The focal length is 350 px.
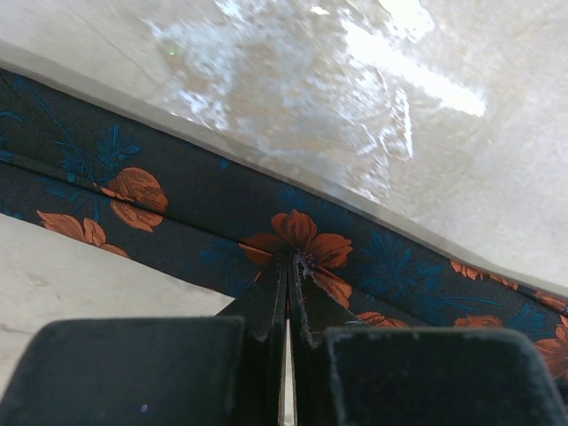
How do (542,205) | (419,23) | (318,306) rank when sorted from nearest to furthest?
(318,306) < (419,23) < (542,205)

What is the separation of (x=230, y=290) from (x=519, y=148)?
0.130 meters

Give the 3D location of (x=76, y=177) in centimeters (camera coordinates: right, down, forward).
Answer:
(-8.5, -1.6, 13.7)

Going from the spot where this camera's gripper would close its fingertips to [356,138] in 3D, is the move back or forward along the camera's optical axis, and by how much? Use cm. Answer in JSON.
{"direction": "back", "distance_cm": 1.9}

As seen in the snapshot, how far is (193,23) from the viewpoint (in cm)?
11.6

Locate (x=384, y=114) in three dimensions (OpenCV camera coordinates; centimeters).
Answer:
(3.4, -3.8, 12.6)

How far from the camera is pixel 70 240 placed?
153 millimetres

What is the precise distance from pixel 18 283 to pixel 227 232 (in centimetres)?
10.7

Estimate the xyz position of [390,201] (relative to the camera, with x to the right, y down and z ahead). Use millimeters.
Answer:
(40, -7, 140)

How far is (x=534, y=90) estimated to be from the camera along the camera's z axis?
12.1 cm

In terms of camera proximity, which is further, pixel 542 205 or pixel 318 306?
pixel 542 205

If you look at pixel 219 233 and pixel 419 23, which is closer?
pixel 419 23

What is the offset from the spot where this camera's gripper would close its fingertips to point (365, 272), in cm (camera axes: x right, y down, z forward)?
(3.3, 0.6, 0.1)

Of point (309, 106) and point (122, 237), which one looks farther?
point (122, 237)

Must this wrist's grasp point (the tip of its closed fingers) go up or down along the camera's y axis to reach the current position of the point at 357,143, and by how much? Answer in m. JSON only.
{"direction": "up", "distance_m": 0.046}

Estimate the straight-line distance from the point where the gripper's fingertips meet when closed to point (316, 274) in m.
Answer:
0.014

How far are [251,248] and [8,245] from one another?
11.0cm

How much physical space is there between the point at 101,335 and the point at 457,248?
146 mm

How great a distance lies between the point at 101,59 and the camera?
0.398ft

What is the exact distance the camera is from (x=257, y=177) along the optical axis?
5.33 inches

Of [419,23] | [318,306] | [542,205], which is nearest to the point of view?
[318,306]

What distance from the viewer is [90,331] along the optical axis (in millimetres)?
33

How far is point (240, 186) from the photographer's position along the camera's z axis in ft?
0.450

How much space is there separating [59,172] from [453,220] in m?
0.159

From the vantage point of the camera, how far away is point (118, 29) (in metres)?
0.117

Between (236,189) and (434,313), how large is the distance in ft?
0.347

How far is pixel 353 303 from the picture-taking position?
157mm
